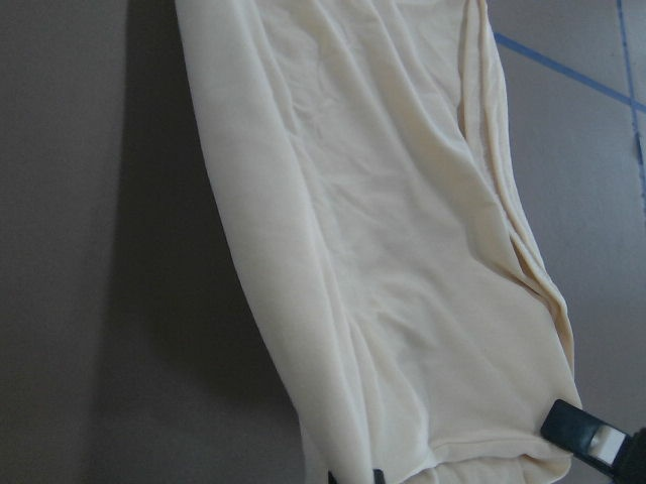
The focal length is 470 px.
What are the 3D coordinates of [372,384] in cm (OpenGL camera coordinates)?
(2.6, -7.4, -24.8)

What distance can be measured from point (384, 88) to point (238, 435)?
0.725ft

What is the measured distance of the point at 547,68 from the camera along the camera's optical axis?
443 mm

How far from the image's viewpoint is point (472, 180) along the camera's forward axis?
0.317 metres

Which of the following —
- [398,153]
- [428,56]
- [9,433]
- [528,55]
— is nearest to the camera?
[9,433]

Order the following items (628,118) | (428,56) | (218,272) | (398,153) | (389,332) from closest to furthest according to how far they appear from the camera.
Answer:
(218,272)
(389,332)
(398,153)
(428,56)
(628,118)

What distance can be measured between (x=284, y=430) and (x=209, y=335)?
0.211ft

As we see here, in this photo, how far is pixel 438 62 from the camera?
345 mm

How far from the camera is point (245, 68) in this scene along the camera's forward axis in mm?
213

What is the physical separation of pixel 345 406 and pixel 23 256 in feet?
0.466

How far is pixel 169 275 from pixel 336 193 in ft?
0.345

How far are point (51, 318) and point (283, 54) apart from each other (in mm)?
181

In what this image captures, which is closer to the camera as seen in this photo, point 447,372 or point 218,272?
point 218,272

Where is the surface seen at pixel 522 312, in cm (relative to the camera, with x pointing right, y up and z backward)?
(13.6, -4.6, -32.2)

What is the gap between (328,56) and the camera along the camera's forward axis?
0.281m

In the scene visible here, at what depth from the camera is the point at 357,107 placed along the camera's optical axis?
28.7 cm

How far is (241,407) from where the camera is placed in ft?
0.761

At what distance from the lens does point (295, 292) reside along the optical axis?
17.0 centimetres

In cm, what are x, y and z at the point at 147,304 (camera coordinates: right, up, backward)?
(-8.0, -2.7, -21.4)

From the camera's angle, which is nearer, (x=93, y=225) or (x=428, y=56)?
(x=93, y=225)

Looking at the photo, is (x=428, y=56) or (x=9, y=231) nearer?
(x=9, y=231)

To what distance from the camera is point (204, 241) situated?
0.765 feet

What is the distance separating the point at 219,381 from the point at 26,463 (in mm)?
82
